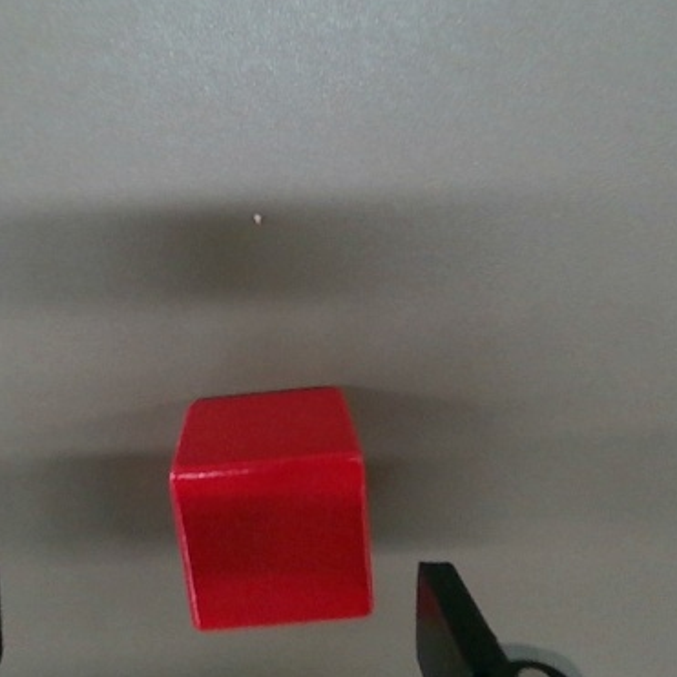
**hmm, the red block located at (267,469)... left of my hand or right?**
Right.

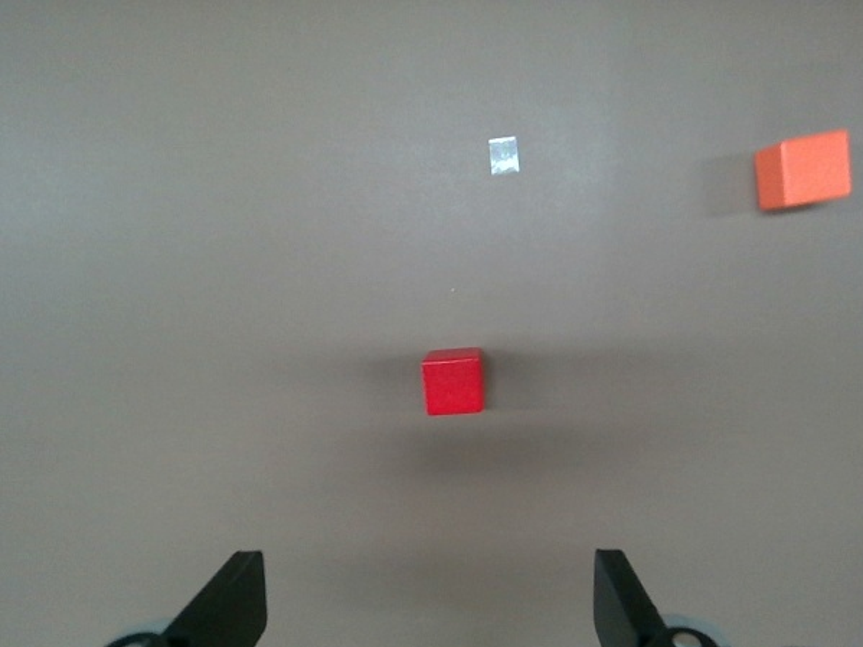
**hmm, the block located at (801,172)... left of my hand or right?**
Right.

